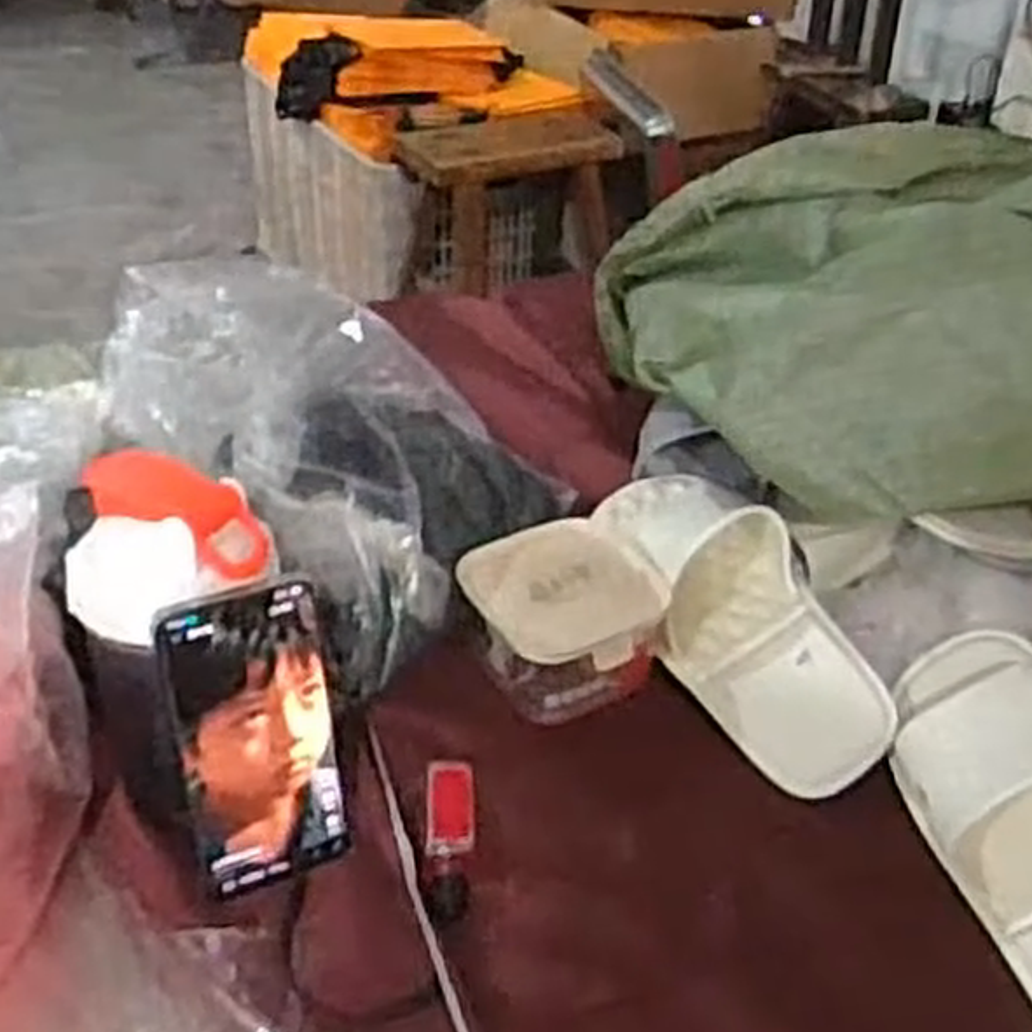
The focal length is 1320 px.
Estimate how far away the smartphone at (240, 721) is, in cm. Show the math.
Opposite edges: (225, 592), (275, 885)
True size parallel to the image plane ≈ 14.5 cm
Apparent size = sqrt((275 - 225)^2 + (885 - 592)^2) = 297 px
Depth = focal length * true size / apparent size = 1320 * 14.5 / 297 = 64.4 cm
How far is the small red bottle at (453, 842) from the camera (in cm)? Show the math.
Opposite edges: (449, 760), (449, 923)
True size parallel to the image plane ≈ 8.5 cm
Apparent size = 923 - 760 = 163 px
Depth = focal length * true size / apparent size = 1320 * 8.5 / 163 = 68.8 cm
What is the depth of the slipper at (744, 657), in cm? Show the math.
Opposite edges: (642, 479), (839, 795)
True size parallel to the image plane ≈ 24.0 cm
Apparent size = sqrt((839 - 642)^2 + (795 - 479)^2) = 372 px
Depth = focal length * true size / apparent size = 1320 * 24.0 / 372 = 85.2 cm
